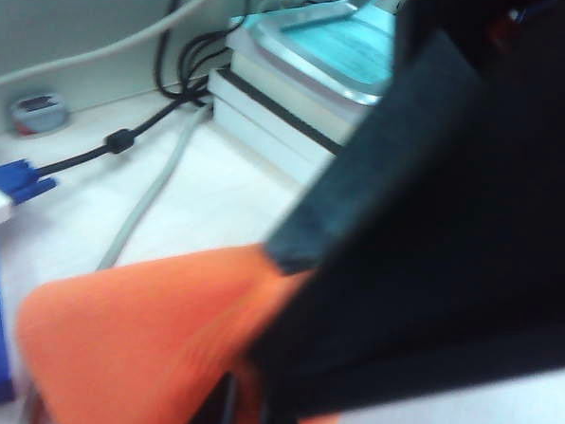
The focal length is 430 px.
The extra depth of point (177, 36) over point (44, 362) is 8.7 inches.
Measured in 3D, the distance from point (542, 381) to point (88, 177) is 14.8 inches.
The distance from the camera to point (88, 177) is 13.4 inches.
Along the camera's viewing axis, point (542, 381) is 12.4 inches out.
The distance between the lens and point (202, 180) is 14.7 inches.
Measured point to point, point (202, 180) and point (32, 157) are 5.1 inches apart.
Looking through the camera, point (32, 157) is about 13.3 inches away.
